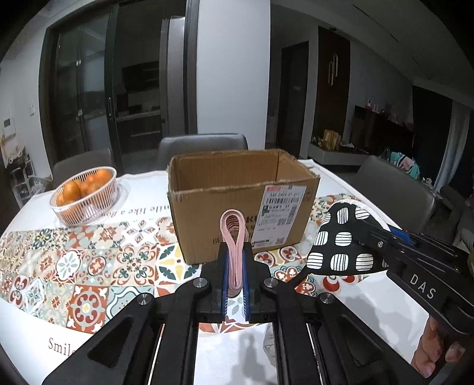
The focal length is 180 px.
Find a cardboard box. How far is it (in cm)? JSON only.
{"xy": [288, 195], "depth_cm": 26.7}
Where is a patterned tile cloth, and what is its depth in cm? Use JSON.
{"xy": [104, 257], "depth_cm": 29.3}
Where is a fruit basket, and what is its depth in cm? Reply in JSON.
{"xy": [79, 211], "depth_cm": 34.5}
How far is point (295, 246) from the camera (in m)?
0.346
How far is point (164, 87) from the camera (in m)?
1.284
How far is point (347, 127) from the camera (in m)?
2.389
